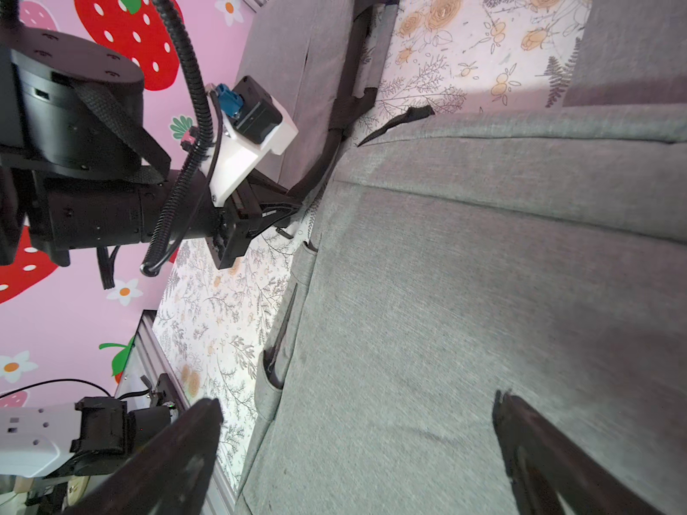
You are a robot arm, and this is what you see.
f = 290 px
depth check: the surface at x=27, y=455 vs the surface at x=677, y=75, which is farther
=> surface at x=27, y=455
Need depth of the surface at x=250, y=137 from the camera. Answer in cm.
=> 22.9
How far into the scene is the surface at x=430, y=78, counting from the camera, in cm?
=> 30.2
Please tell me the depth of the surface at x=507, y=62 as seen from the camera. Answer in cm.
=> 25.0
Compute the norm of the vector from the surface at x=677, y=75 to the surface at x=250, y=137. Answer in cm.
=> 27.0
Please give distance of the surface at x=327, y=339 from the surface at x=507, y=62. Answer in cm.
=> 27.8
How far away from the viewer does the surface at x=452, y=77 sit, in cm?
=> 28.4
I need the actual distance from the surface at x=27, y=455 to the surface at x=430, y=78, not the on-screen one. Answer in cm.
=> 61.1
